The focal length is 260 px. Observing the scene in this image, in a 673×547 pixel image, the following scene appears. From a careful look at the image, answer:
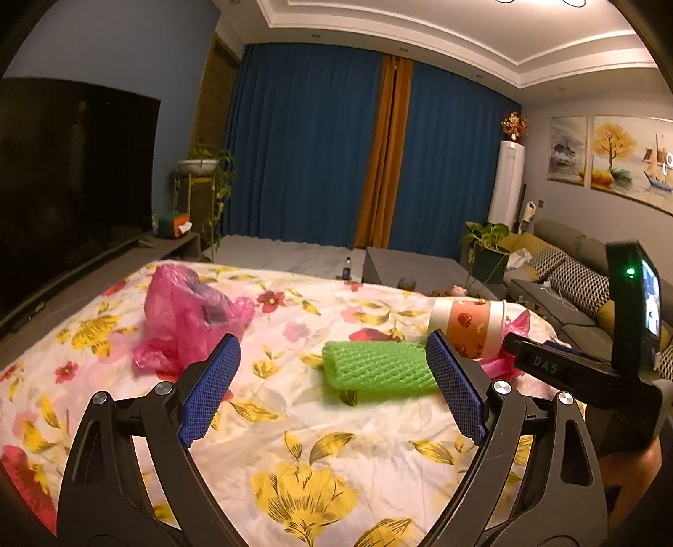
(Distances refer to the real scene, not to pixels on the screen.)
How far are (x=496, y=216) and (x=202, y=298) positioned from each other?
329.4 centimetres

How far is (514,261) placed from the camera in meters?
1.949

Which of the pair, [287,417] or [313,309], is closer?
[287,417]

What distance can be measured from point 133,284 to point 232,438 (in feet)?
0.960

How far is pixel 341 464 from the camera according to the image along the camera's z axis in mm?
136

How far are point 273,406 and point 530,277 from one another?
221.0 centimetres

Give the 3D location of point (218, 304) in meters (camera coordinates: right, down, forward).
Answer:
(-0.090, 0.028, 0.183)

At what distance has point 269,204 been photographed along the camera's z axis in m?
2.830

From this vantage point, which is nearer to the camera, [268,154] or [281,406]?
[281,406]

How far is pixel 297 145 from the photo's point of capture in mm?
2612

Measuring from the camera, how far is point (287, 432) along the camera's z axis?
0.509ft

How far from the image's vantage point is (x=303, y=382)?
0.207 meters

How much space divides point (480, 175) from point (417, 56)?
65.33 inches

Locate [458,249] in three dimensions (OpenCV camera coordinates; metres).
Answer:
(1.562, -0.227, 2.975)

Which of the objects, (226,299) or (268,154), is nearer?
(226,299)

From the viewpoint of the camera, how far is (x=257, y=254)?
2.466m

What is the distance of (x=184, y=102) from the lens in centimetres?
146.3

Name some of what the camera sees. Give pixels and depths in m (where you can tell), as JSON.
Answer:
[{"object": "flowered sheet", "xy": [336, 442], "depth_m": 0.153}, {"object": "green foam net", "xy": [379, 368]}, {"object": "paper cup", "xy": [467, 325], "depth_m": 0.226}, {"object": "pink bag", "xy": [184, 311], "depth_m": 0.168}]
